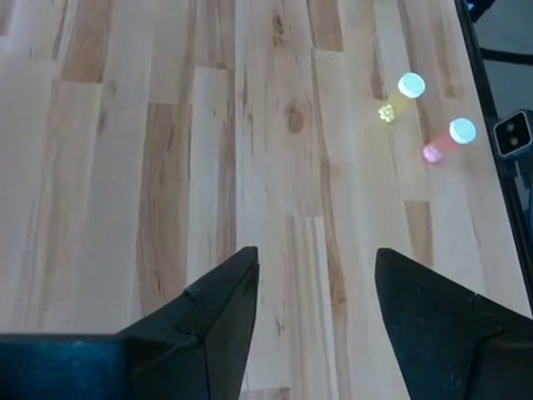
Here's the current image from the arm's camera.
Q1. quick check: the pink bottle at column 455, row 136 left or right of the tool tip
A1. right

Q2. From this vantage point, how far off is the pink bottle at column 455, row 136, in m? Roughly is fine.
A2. 0.36 m

